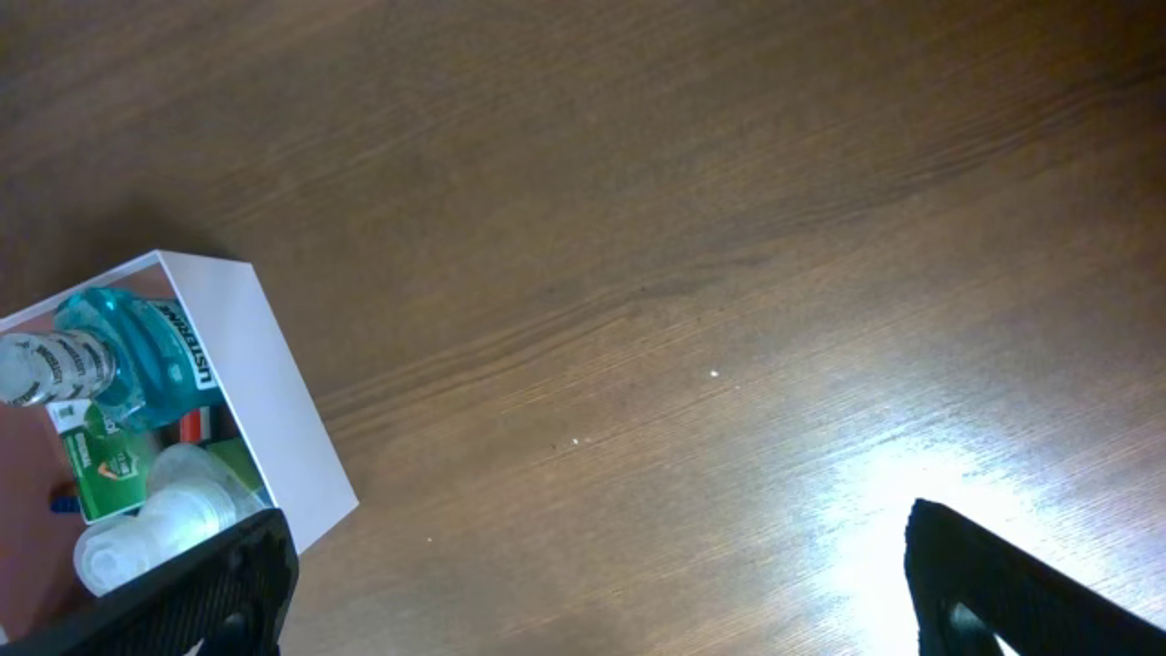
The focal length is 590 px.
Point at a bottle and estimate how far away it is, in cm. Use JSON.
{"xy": [119, 358], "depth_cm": 28.5}
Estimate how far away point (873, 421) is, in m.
0.416
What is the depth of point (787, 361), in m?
0.416
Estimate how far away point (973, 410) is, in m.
0.414
